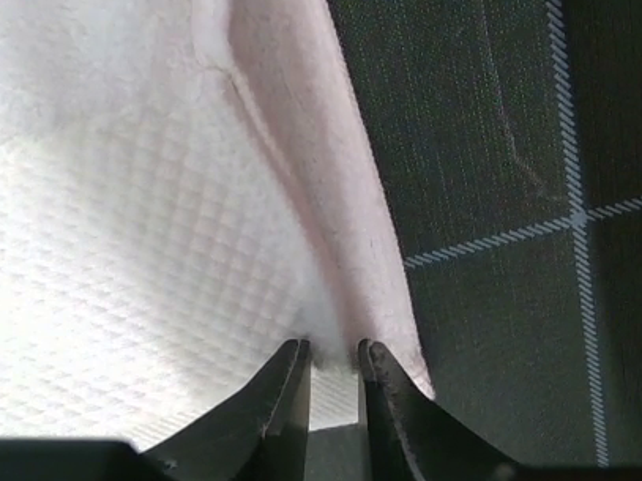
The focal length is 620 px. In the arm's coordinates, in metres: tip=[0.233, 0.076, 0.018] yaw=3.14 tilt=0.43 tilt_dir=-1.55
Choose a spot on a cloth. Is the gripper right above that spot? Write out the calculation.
Cloth: at (108, 183)
Where the gripper would land: (332, 341)
Error right in the picture ≈ -0.051 m
Error up in the picture ≈ 0.041 m
Picture right, in the arm's axes = (cos(yaw), sin(yaw)) = (cos(3.14), sin(3.14)) = (-1.000, 0.002)
Picture up, in the arm's axes = (-sin(yaw), cos(yaw)) = (-0.002, -1.000)
Move = error right × picture right + error up × picture up = -0.051 × (-1.000, 0.002) + 0.041 × (-0.002, -1.000) = (0.051, -0.041) m
Goal = tip + move = (0.233, 0.076) + (0.051, -0.041) = (0.284, 0.035) m
Distance to move = √(0.051² + (-0.041)²) = 0.065 m
Lined up (within 0.02 m)? 0.065 ≥ 0.02, so no
